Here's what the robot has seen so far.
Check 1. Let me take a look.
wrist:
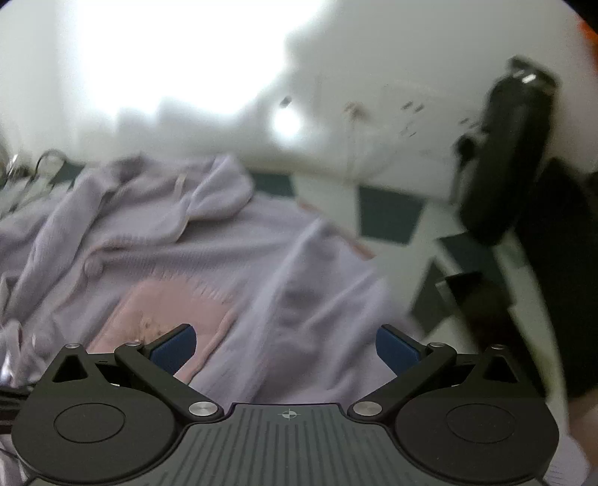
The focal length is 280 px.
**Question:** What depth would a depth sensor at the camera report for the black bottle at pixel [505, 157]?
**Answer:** 244 mm

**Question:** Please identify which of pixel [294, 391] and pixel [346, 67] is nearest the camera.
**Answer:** pixel [294, 391]

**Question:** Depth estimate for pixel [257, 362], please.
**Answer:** 179 mm

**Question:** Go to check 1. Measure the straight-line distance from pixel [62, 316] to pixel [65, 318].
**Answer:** 5 mm

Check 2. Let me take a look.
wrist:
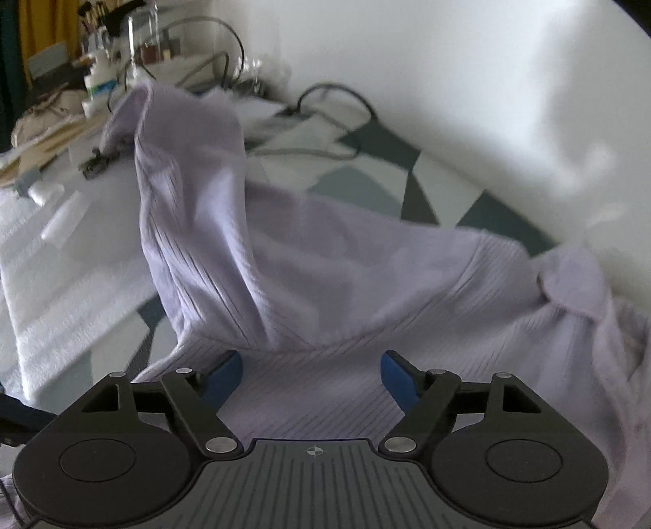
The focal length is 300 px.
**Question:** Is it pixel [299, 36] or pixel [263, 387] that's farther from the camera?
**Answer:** pixel [299, 36]

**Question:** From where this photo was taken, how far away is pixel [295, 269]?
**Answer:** 182 mm

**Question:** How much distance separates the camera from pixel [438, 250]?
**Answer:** 199 mm

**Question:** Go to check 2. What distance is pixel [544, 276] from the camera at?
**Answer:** 187 mm

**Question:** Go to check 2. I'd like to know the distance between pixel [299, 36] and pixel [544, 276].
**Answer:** 399 mm

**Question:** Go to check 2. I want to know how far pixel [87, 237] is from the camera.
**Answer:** 200 mm

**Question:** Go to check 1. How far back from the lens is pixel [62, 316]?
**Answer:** 197 mm

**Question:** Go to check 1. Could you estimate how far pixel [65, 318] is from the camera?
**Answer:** 196 mm

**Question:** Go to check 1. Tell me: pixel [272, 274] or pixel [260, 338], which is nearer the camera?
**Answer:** pixel [260, 338]

